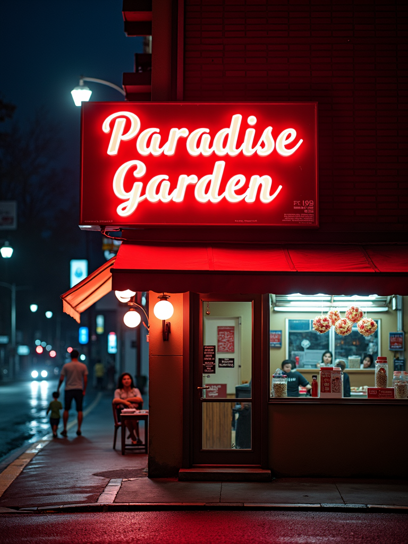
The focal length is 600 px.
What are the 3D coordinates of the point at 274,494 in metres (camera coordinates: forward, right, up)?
(8.40, 0.99, -3.11)

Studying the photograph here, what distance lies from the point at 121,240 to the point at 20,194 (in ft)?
140

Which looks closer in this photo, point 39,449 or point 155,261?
point 155,261

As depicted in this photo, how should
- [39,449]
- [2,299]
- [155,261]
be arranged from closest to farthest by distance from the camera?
[155,261], [39,449], [2,299]

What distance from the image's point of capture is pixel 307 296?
11.5 m

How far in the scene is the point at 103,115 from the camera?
10.1m

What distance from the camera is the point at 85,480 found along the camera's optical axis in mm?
9453

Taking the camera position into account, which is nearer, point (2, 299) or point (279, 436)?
point (279, 436)

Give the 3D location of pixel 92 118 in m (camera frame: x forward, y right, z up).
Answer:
(10.11, -1.87, 2.57)

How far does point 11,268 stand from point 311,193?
5555 cm

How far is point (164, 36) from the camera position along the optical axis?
1052 cm

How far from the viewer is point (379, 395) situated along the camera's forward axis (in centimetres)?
982

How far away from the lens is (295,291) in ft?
28.5

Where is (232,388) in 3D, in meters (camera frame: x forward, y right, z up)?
(9.77, 0.47, -1.89)

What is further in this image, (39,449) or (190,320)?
(39,449)

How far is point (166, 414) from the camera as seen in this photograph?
954 centimetres

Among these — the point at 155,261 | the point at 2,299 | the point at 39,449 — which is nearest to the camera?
the point at 155,261

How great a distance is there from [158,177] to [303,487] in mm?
5349

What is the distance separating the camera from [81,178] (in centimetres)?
997

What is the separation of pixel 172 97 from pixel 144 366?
26.0 metres

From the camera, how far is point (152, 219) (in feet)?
32.4

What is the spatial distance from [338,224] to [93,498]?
5784 millimetres

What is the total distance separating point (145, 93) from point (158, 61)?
2.90 metres
